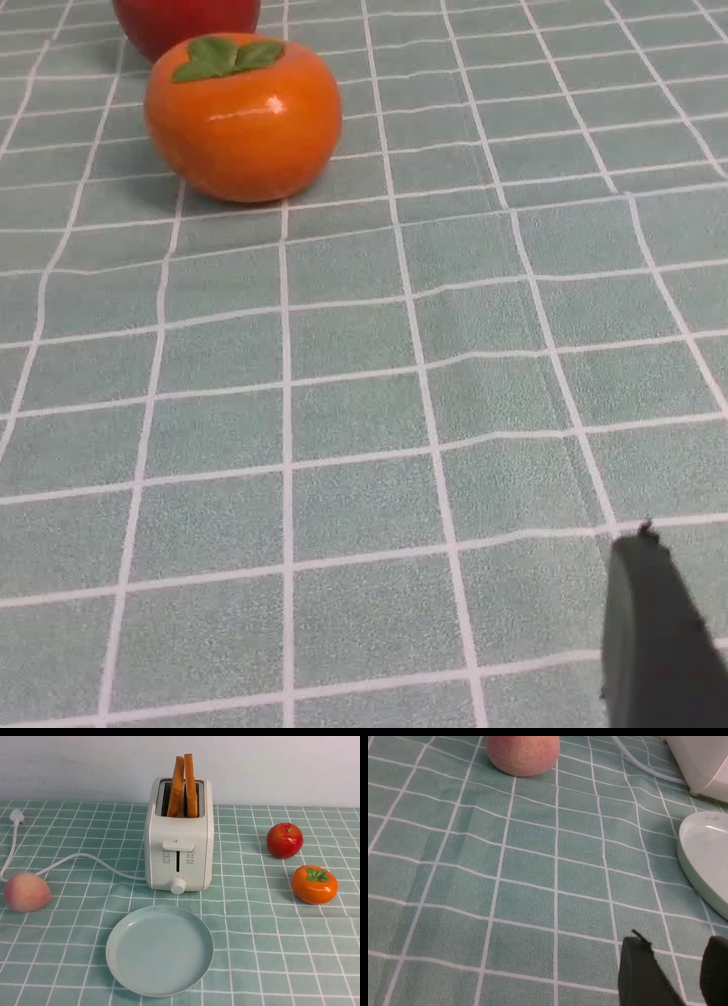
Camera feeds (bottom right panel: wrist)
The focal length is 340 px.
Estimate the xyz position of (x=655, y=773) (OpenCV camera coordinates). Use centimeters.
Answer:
(14.4, -13.1, 45.9)

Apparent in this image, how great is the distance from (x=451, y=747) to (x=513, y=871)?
16.7 cm

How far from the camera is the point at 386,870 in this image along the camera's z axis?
0.22m

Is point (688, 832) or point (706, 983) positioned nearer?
point (706, 983)

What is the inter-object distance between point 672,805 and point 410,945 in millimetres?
348

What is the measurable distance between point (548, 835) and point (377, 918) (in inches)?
6.18

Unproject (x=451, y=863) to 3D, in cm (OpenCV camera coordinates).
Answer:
(-6.8, -0.5, 24.0)

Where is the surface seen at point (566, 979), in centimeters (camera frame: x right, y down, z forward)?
(1.2, 6.8, 21.0)

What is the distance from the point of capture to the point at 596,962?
0.23m

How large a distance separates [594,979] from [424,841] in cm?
15.2

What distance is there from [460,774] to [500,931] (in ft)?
0.56

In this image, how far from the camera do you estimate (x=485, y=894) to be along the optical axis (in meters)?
0.23

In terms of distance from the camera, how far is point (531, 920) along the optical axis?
0.23 meters

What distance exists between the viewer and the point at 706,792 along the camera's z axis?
1.419 feet

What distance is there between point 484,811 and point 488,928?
0.12 meters

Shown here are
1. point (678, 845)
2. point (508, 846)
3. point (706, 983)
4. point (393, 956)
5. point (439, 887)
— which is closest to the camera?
point (706, 983)

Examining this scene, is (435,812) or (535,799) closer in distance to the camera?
(435,812)

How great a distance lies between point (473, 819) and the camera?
27.9 cm

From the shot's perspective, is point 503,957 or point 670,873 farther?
point 670,873

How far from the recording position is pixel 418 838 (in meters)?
0.24

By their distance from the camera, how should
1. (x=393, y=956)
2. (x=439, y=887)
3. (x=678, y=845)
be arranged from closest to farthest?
(x=393, y=956), (x=439, y=887), (x=678, y=845)

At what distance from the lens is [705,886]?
0.30m

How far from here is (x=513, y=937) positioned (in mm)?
217
